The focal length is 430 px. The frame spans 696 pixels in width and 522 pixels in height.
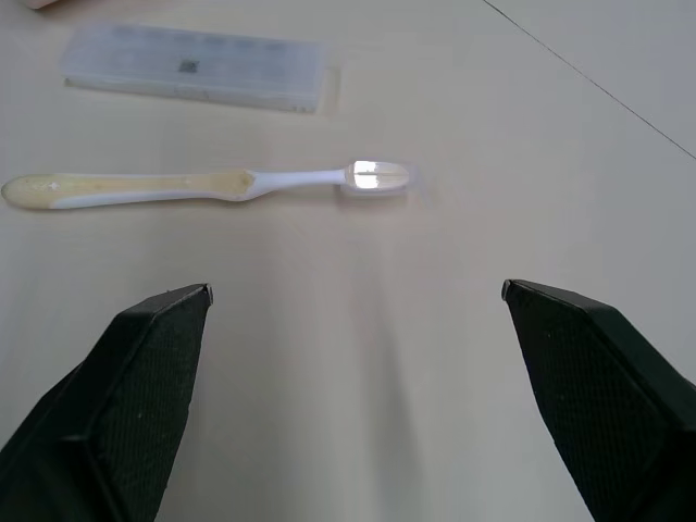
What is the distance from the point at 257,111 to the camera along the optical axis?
235 millimetres

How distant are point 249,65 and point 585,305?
0.22m

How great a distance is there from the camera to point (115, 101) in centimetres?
22.7

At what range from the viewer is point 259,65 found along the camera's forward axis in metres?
0.24

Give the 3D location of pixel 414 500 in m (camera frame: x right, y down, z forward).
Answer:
(0.027, 0.089, 0.158)

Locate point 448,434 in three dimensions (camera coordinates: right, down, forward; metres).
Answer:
(0.042, 0.069, 0.169)

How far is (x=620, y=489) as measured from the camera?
6.3 centimetres

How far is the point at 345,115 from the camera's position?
241 millimetres

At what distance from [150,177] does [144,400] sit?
0.510 ft

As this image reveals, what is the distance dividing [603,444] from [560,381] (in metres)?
0.01

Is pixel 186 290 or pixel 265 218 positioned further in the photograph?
pixel 265 218

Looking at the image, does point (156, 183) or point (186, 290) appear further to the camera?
point (156, 183)

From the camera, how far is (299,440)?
0.16m

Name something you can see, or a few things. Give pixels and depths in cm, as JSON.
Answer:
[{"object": "toothbrush", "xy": [197, 187], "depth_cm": 19.7}]

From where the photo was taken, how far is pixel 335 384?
0.573 feet

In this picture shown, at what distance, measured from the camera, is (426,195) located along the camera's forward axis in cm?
22.2

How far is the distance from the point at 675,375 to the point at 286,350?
13.9cm

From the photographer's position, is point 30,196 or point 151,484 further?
point 30,196
